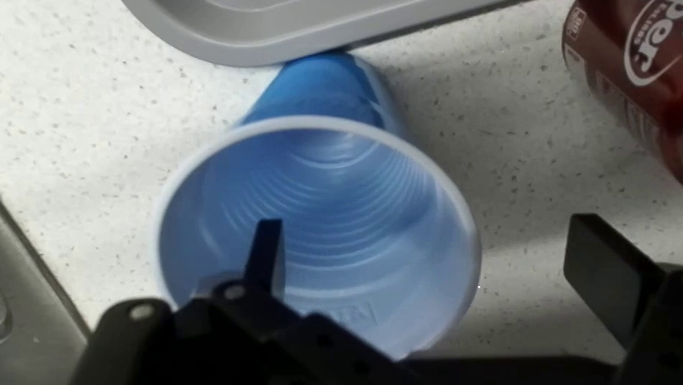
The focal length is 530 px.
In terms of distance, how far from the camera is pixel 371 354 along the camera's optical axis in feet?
0.293

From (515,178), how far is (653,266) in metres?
0.138

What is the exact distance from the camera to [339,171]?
0.774 feet

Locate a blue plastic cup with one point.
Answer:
[325, 87]

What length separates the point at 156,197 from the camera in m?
0.283

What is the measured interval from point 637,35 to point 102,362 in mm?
178

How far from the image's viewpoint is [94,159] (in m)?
0.273

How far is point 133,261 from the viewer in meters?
0.308

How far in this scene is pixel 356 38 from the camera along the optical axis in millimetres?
221

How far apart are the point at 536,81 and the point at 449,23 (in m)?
0.049

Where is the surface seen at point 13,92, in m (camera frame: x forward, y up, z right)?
(0.255, 0.049, -0.162)

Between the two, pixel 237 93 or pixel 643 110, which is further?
pixel 237 93

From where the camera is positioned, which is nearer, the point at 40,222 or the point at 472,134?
the point at 472,134

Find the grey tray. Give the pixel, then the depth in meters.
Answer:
[264,26], 0.227 meters

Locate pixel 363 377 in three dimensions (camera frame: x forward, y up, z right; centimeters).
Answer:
(8.3, -2.9, 0.3)

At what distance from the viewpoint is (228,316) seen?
0.107 m

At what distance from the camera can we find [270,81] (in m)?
0.245

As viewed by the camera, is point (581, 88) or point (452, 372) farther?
point (581, 88)

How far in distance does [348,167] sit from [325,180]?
1.3 centimetres

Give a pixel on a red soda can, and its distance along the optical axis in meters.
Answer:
(661, 61), 0.157 meters
